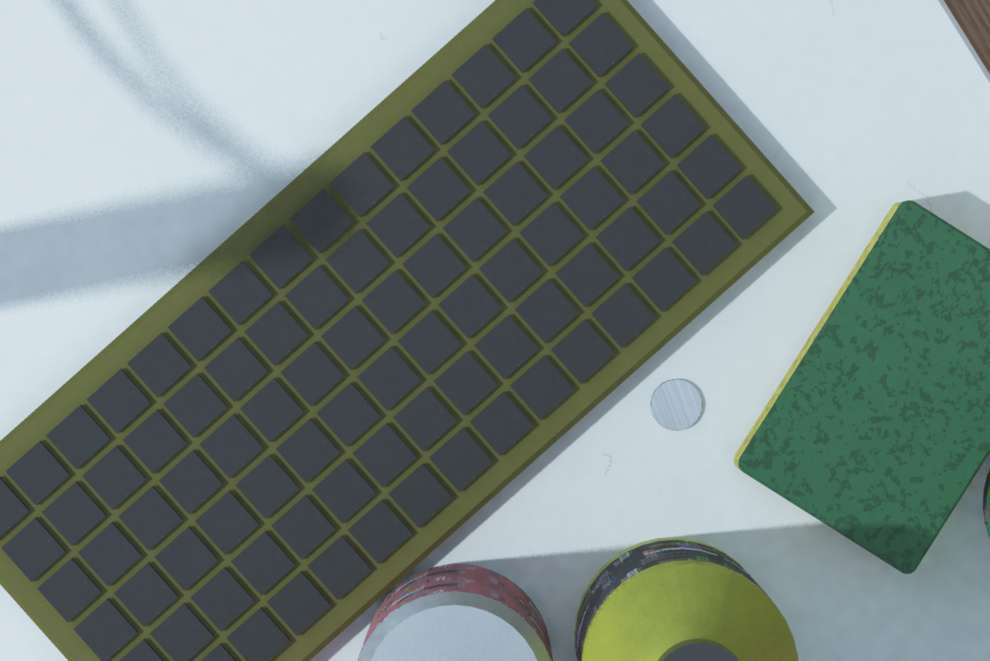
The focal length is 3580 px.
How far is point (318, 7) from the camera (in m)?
1.270
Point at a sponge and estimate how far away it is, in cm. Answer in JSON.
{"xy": [887, 393], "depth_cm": 124.1}
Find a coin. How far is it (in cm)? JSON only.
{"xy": [676, 404], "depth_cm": 127.0}
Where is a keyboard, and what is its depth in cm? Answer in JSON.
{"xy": [384, 344], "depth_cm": 125.8}
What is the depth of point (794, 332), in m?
1.272
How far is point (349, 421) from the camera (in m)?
1.255
